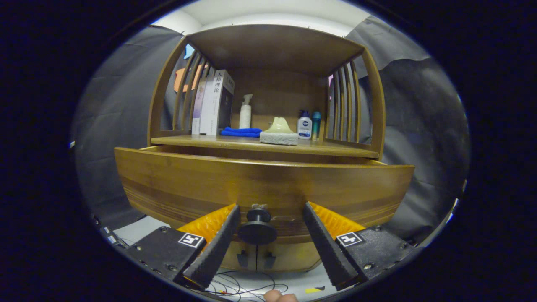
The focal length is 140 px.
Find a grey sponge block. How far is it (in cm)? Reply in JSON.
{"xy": [278, 139], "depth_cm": 23.4}
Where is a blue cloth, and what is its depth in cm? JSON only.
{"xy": [250, 132], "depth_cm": 42.8}
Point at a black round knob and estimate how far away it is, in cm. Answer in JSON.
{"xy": [258, 233], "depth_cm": 10.2}
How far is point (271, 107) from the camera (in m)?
0.552
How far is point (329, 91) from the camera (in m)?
0.507
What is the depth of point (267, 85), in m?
0.531
